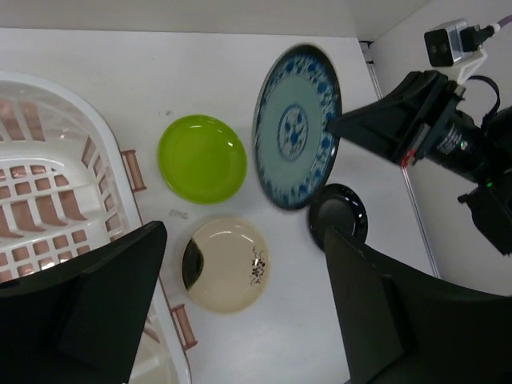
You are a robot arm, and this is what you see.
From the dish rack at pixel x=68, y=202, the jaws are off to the right as seen in the photo.
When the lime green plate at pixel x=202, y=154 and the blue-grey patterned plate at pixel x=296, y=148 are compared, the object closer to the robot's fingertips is the blue-grey patterned plate.
